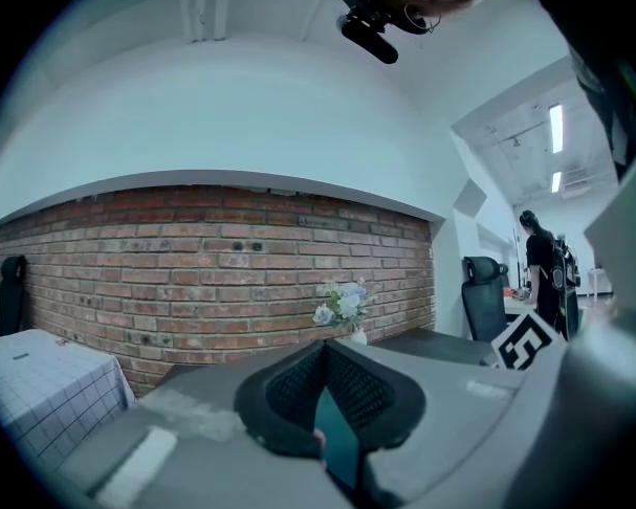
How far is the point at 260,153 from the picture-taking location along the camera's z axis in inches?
18.13

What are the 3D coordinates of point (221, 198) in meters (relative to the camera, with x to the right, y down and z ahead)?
(-0.364, -0.214, 0.528)

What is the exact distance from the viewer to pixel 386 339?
26.36 inches

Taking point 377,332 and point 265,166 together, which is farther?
point 377,332

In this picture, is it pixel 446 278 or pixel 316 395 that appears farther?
pixel 446 278

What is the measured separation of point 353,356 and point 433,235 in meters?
1.118

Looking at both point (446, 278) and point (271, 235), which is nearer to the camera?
point (271, 235)

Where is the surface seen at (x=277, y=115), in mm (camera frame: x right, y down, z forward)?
(-160, -546, 496)

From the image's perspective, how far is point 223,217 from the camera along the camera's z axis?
52.6 cm

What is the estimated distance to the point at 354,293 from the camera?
0.482 meters

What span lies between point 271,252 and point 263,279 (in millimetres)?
101

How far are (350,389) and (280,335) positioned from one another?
542mm

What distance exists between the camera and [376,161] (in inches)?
24.92

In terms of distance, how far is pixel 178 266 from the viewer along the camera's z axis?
448mm

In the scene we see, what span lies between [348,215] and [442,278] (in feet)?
2.366

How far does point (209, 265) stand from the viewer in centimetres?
48.9

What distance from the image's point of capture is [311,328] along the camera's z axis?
58.3cm

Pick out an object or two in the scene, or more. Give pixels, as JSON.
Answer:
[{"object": "person", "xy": [542, 269]}]
